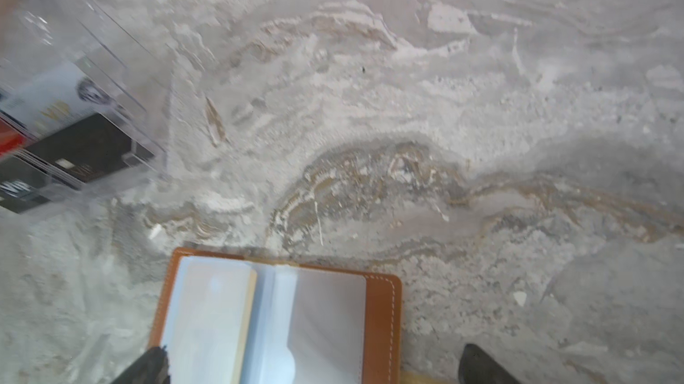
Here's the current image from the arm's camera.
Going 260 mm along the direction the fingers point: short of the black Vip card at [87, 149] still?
no

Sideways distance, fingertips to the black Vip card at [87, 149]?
left by 7.1 in

